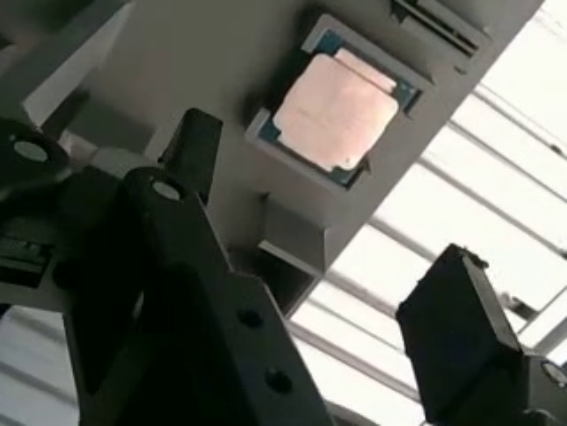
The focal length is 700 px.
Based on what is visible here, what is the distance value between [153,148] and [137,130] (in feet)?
0.039

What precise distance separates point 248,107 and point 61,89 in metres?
0.097

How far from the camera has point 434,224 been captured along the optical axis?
347 millimetres

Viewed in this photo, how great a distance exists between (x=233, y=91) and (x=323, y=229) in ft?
0.263

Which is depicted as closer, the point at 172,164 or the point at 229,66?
the point at 172,164

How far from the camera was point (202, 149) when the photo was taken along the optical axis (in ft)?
0.433

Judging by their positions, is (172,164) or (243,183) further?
(243,183)

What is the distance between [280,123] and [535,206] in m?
0.135

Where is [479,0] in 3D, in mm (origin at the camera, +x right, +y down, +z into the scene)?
(80, -86, 289)

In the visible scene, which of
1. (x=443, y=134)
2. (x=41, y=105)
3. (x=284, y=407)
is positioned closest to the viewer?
(x=284, y=407)

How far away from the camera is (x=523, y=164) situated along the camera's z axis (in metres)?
0.331

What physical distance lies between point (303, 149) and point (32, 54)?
128mm

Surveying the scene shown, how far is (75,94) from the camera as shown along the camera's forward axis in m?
0.313

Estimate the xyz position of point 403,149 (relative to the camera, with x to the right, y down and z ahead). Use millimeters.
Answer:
(54, -28, 321)

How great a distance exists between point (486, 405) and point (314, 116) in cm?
20.0

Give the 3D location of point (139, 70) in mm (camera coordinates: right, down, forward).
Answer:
(-63, -62, 307)

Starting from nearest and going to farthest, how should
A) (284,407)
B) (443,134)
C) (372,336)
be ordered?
1. (284,407)
2. (443,134)
3. (372,336)

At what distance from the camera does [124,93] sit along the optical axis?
312 mm

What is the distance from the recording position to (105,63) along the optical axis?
30.6 cm

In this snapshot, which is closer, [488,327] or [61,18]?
[488,327]

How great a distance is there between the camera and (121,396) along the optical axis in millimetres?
92

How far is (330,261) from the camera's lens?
353mm

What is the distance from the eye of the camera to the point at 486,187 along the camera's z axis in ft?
1.106
